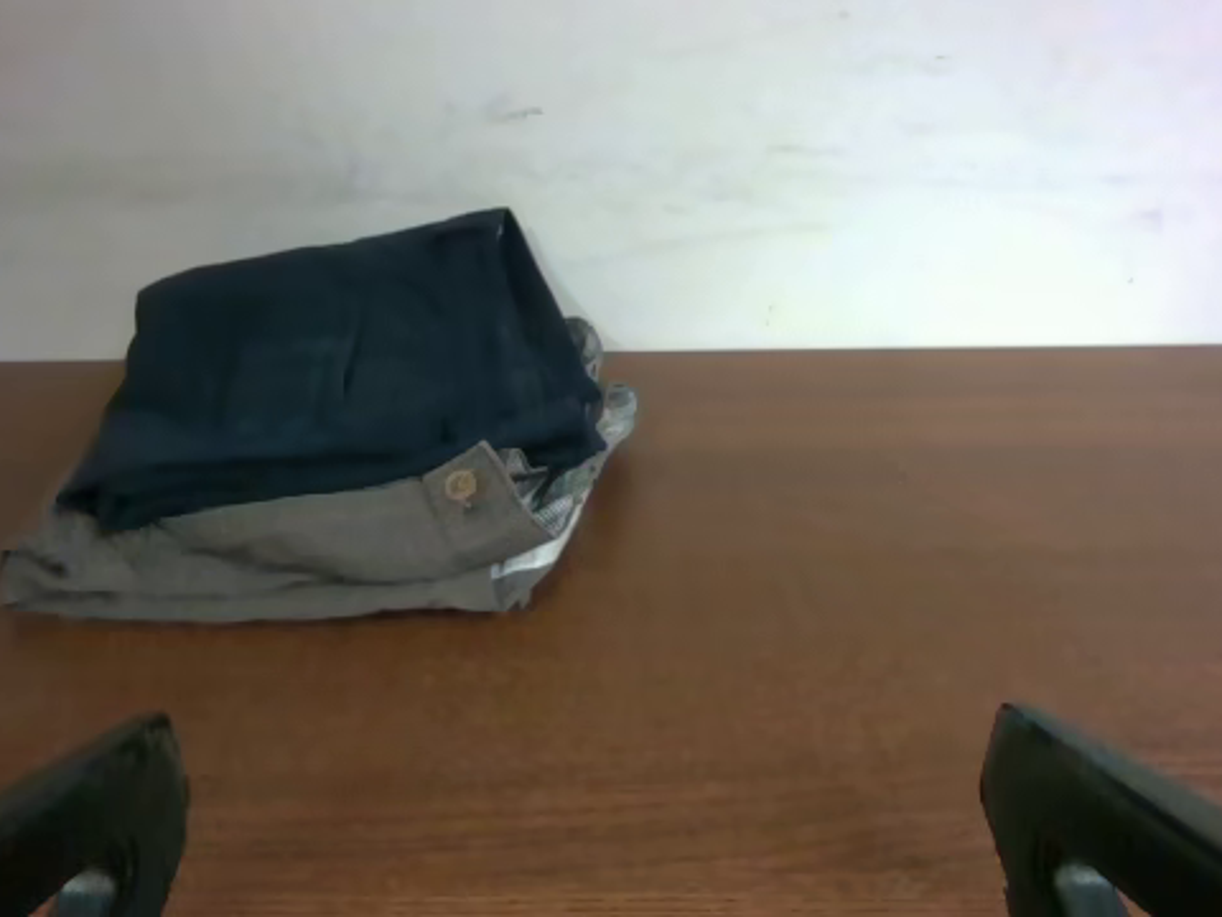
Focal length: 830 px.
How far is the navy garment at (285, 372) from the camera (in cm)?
44.4
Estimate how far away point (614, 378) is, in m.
0.579
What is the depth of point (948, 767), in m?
0.296
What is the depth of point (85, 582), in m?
0.357
